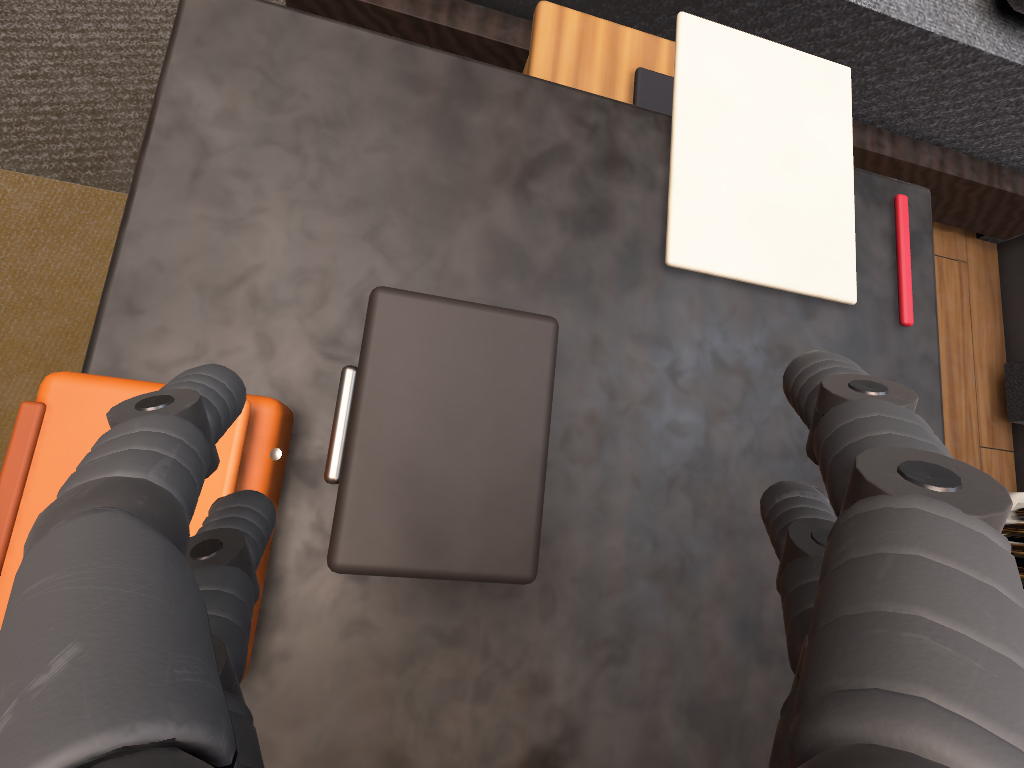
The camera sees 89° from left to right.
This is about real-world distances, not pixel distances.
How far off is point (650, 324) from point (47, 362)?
1.10 m

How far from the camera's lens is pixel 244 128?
0.38 m

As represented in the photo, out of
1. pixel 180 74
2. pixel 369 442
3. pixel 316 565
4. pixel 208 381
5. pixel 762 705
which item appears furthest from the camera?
pixel 762 705

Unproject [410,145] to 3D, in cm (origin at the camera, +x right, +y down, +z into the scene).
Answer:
(-8.1, -19.0, 41.2)

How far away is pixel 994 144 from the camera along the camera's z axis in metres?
1.29

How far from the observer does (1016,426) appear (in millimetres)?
1521

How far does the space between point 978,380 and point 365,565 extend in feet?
6.28

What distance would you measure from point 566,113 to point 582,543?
36.3cm

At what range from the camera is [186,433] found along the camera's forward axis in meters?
0.10

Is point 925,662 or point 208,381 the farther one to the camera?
point 208,381

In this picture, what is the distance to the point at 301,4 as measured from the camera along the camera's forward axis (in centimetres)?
101.6

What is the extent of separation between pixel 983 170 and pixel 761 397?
1455 mm

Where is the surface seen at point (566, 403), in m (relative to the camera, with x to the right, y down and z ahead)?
(0.043, 0.015, 0.409)

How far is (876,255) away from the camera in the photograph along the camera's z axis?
1.681 ft

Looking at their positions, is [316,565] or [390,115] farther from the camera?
[390,115]

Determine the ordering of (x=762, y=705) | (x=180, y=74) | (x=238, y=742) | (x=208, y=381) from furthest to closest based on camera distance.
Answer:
(x=762, y=705) → (x=180, y=74) → (x=208, y=381) → (x=238, y=742)

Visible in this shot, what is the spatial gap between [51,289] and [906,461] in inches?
51.16

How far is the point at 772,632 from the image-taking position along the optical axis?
42.0cm

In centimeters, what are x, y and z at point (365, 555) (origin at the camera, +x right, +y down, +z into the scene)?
(-8.6, 10.0, 30.3)

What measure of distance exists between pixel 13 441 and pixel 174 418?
273mm

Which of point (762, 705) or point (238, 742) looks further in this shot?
point (762, 705)

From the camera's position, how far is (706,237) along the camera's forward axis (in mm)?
457

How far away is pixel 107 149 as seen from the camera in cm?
104.2
